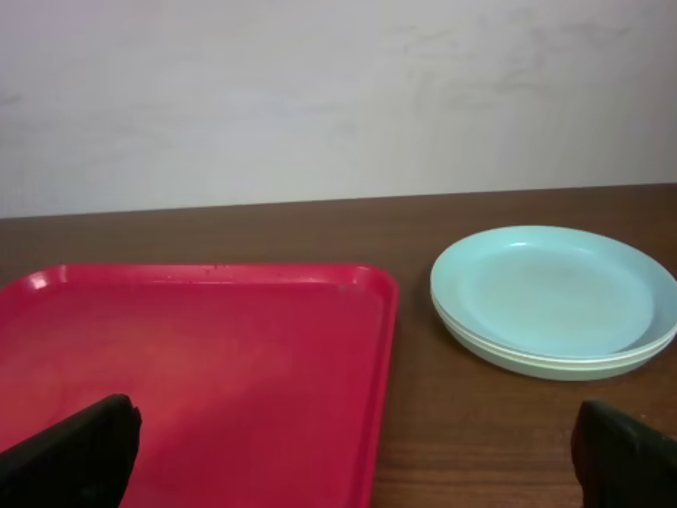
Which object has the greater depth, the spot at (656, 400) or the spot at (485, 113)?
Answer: The spot at (485, 113).
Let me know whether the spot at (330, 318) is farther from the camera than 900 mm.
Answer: No.
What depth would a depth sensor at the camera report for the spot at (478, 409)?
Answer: 299 mm.
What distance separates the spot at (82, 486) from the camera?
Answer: 80 mm.
